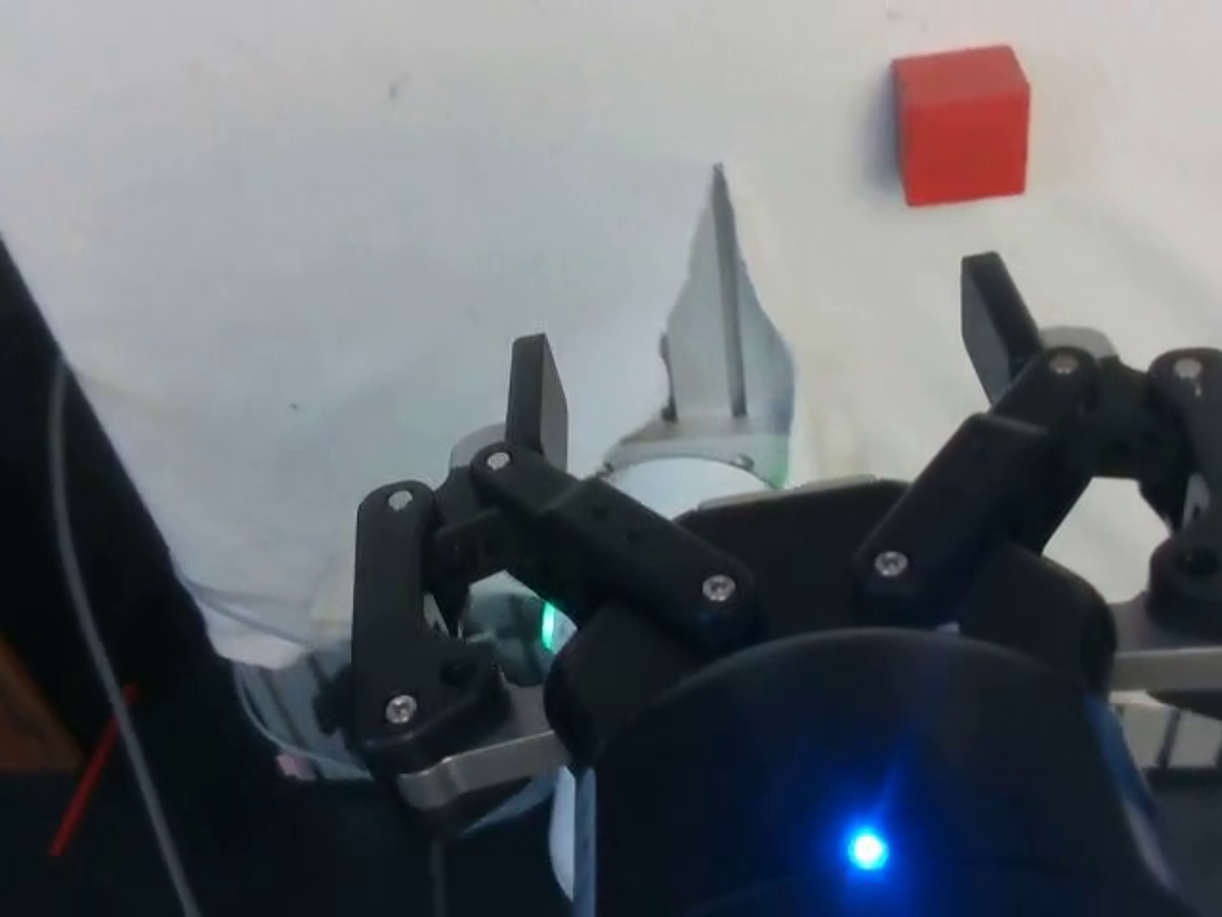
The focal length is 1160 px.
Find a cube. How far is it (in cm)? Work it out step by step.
Location: (959, 125)
Edges: (954, 49), (971, 201)
Size in pixels = sqrt((971 - 954)**2 + (201 - 49)**2) = 153 px
True size ~ 6.7 cm
Depth = focal length * true size / size in pixels = 1160 * 6.7 / 153 = 50.8 cm
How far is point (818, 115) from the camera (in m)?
0.54
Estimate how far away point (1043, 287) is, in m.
0.58
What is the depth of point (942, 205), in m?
0.56
